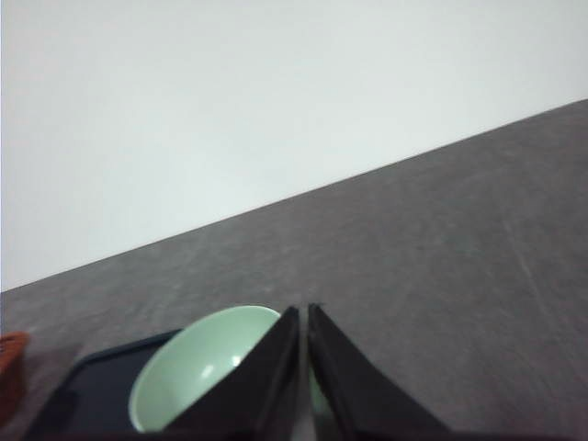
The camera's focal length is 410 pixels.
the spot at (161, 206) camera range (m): 0.78
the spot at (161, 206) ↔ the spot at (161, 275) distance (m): 0.17
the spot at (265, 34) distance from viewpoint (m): 0.65
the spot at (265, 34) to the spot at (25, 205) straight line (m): 0.55
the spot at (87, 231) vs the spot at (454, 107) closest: spot at (454, 107)
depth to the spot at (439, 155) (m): 0.69
